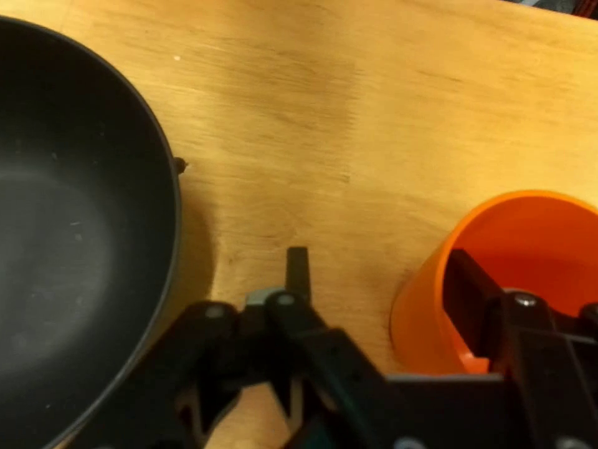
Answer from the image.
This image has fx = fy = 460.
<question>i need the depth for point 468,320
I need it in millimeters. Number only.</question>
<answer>144</answer>
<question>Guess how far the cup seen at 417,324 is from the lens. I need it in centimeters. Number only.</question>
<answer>16.8</answer>
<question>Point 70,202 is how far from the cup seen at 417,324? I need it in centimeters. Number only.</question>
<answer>17.4</answer>
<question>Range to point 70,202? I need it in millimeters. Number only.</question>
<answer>226</answer>
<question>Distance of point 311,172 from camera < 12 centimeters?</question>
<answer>No</answer>
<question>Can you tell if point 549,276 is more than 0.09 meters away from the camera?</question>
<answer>Yes</answer>
